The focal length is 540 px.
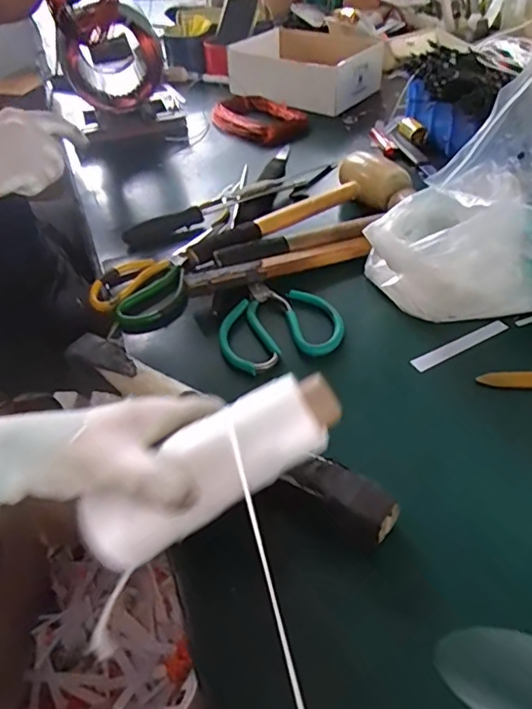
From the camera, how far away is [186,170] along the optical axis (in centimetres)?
85.1

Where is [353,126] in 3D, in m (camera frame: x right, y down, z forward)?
(0.146, -0.381, 0.897)

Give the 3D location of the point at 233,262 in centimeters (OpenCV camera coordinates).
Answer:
(-3.6, -10.1, 58.8)

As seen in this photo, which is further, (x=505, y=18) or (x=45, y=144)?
(x=505, y=18)

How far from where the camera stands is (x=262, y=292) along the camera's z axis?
58.0 centimetres

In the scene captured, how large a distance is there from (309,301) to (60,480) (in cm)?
32.1

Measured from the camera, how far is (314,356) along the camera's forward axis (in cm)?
50.0

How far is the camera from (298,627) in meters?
0.365

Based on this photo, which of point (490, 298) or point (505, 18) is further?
point (505, 18)

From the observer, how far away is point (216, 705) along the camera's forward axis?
338mm

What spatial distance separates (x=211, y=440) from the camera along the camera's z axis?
0.326 meters

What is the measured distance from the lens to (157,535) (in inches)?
13.48

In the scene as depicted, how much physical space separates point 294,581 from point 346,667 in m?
0.062

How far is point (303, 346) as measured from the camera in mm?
502

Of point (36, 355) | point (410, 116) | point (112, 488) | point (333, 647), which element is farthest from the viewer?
point (36, 355)

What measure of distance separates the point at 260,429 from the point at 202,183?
24.14 inches

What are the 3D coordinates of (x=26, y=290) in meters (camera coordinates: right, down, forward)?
(-0.390, -0.105, 0.873)

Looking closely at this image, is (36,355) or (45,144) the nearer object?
(45,144)

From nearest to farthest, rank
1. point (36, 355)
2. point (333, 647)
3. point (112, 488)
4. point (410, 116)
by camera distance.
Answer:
point (112, 488)
point (333, 647)
point (410, 116)
point (36, 355)

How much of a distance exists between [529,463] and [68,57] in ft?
2.570

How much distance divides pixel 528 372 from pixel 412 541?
0.665 feet

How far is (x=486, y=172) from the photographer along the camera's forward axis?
19.52 inches

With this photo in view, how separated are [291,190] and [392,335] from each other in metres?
0.328
